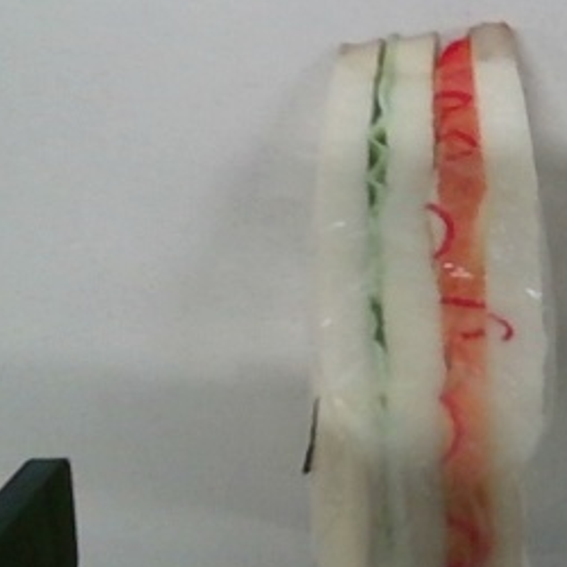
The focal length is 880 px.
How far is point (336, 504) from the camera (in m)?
0.176
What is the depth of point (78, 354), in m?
0.259
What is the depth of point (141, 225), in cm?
25.0
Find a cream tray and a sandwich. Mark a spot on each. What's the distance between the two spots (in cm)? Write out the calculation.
Cream tray: at (14, 91), depth ≈ 24.4 cm
Sandwich: at (432, 320), depth ≈ 17.7 cm
Gap in the image plane ≈ 12.6 cm
Depth gap = 24.4 - 17.7 = 6.7 cm
Distance = √(gap in the image plane² + depth gap²) = √(12.6² + 6.7²) = 14.3 cm
